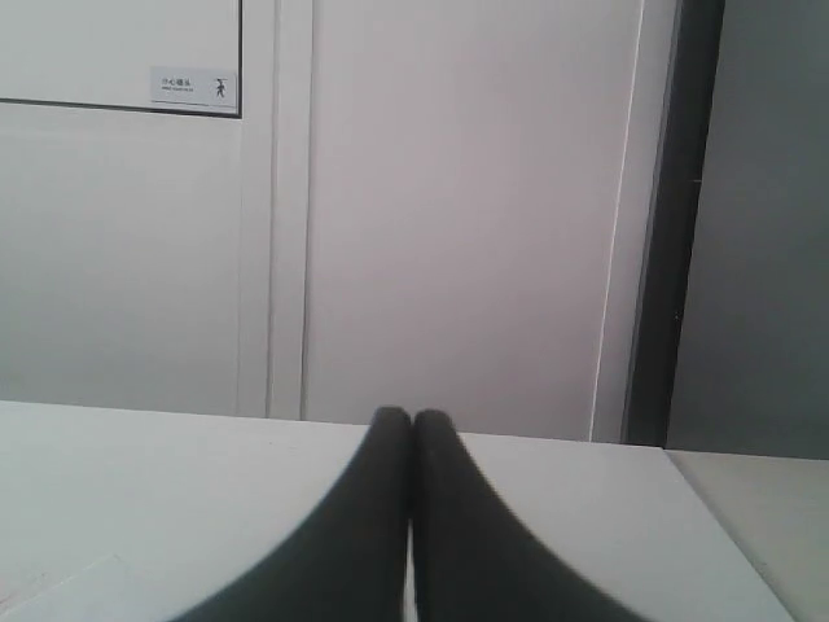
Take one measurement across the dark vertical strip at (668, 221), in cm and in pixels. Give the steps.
Physical size ≈ 5.6 cm
Edge pixels: (652, 219), (694, 224)
Size in the image = sqrt((694 - 652)^2 + (224 - 219)^2) = 42 px
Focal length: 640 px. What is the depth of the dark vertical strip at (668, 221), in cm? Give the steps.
Distance = focal length * physical size / size in the image = 640 * 5.6 / 42 = 85.3 cm
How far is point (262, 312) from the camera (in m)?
0.967
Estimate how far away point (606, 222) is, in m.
0.902
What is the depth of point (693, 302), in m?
0.887
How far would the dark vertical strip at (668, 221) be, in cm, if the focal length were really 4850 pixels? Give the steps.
Distance = focal length * physical size / size in the image = 4850 * 5.6 / 42 = 646.7 cm
